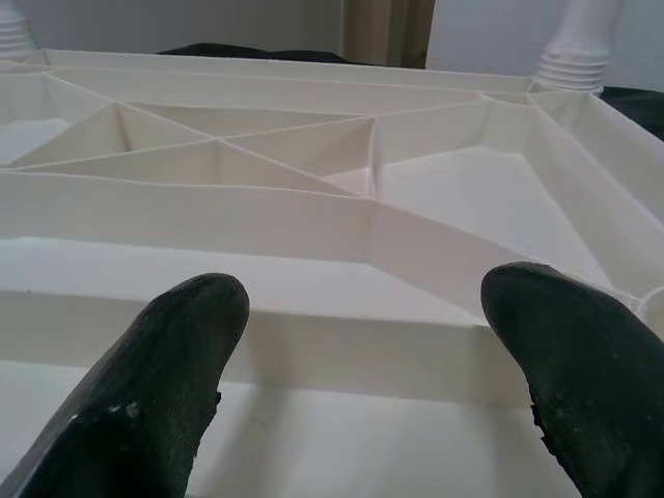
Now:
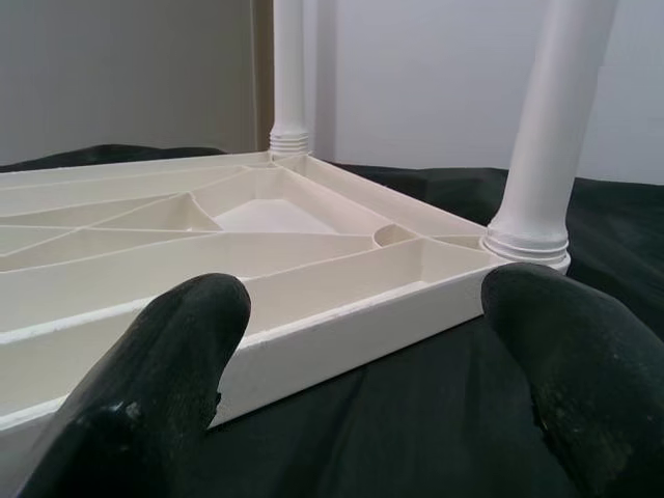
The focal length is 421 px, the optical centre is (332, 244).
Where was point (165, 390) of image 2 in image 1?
on the gripper
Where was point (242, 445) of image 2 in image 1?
out of view
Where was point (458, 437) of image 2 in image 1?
out of view
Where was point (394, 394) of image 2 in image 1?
out of view
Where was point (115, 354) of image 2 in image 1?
on the gripper
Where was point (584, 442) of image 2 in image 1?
on the gripper
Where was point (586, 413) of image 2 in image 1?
on the gripper
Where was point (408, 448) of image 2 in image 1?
out of view
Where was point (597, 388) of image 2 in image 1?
on the gripper
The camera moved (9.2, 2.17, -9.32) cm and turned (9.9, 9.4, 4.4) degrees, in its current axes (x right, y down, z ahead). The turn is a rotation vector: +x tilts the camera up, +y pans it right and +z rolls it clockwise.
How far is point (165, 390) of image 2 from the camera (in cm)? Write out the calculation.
In image 1: it moves with the camera, so can't triangulate
Estimated depth ~ 6.3 cm
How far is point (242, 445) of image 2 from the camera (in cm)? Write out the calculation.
In image 1: out of view, so can't triangulate
Estimated depth ~ 17.6 cm
